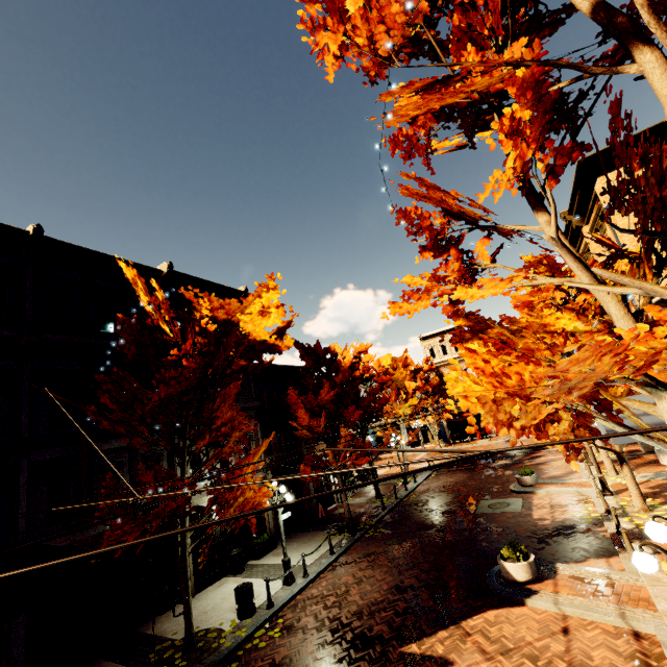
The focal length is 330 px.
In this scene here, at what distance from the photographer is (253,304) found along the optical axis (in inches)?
391

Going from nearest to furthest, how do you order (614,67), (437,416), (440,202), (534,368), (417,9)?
(534,368) → (614,67) → (417,9) → (440,202) → (437,416)

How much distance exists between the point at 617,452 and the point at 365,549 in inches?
427

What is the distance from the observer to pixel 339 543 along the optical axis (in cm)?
1567

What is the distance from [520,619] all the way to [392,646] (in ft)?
10.7

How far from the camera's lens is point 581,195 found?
54.2 feet

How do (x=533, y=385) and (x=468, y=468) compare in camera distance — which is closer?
(x=533, y=385)

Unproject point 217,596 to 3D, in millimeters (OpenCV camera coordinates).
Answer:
(-4470, 10122, 12828)

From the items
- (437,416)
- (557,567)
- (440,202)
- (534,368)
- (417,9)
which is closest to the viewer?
(534,368)

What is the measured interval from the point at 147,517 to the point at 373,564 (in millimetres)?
8908

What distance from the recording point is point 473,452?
2633 millimetres

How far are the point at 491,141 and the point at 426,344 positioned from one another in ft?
139

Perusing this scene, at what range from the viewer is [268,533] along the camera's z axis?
17.2 metres

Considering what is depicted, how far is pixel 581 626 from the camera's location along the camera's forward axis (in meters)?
7.62

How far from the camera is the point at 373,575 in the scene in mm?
12133

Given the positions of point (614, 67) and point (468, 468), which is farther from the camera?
point (468, 468)

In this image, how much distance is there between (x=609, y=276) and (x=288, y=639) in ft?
38.7

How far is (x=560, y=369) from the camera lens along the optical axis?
278 cm

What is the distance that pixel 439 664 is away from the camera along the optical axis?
24.3 feet

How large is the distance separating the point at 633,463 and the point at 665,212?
1916 centimetres

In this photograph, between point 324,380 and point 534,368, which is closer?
point 534,368

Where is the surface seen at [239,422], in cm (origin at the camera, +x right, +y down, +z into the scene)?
(-332, 314, 1173)

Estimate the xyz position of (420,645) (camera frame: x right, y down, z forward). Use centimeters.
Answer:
(212, 760, 812)
